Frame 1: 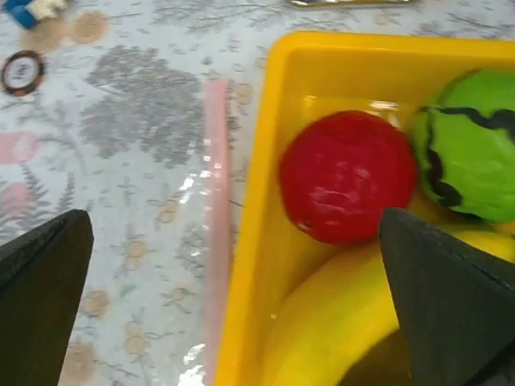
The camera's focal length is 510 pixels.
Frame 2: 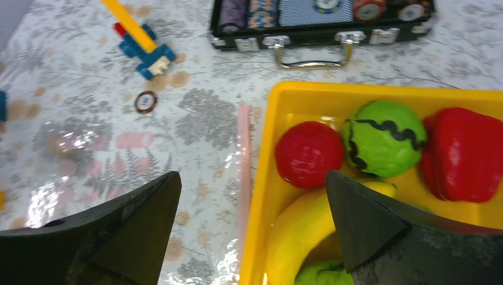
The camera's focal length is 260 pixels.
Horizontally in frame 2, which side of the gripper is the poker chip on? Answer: left
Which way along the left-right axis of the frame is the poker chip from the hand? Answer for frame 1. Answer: left
